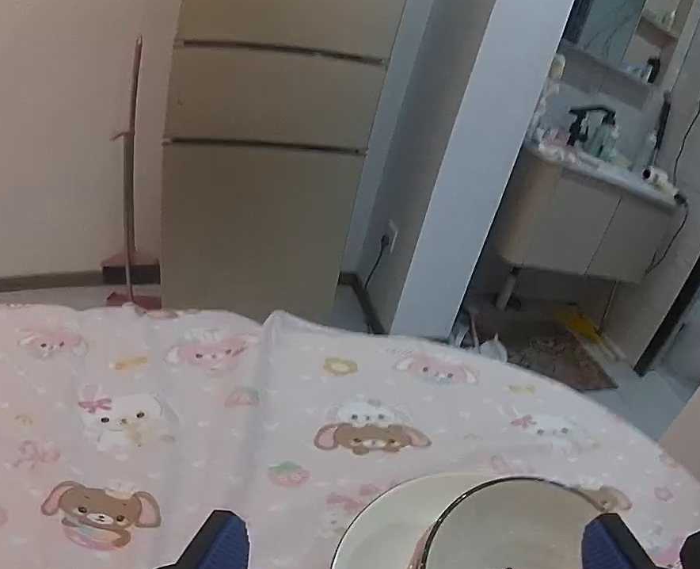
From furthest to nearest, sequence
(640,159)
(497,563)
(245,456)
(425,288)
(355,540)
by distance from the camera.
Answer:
(640,159) → (425,288) → (245,456) → (355,540) → (497,563)

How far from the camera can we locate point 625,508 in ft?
1.189

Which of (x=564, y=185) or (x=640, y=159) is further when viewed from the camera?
(x=640, y=159)

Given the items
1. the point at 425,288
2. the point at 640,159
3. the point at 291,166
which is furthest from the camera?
the point at 640,159

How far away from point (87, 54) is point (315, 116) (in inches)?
31.94

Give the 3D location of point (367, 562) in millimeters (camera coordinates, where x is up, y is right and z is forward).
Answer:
(-162, 7, 253)

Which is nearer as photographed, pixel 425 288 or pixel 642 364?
pixel 425 288

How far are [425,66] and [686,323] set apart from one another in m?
1.775

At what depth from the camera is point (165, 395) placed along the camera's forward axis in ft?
1.283

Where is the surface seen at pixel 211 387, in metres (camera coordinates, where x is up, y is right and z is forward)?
(-0.087, -0.124, 0.411)

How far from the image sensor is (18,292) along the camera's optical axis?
1.535 meters

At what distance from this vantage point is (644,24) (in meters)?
1.578

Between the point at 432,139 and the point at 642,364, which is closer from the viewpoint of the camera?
the point at 432,139

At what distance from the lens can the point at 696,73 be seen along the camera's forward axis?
5.371 ft

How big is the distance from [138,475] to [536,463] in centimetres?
34.1

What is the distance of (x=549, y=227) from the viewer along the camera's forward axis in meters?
1.566

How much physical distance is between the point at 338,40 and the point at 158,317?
2.847ft

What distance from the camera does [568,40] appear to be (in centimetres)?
160.5

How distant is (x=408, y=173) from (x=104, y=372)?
1.351m

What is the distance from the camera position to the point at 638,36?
1611mm

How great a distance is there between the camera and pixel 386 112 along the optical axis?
5.601ft

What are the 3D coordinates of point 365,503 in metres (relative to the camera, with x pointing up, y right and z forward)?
(-0.160, 0.009, 0.332)

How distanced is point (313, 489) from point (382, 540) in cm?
8.3
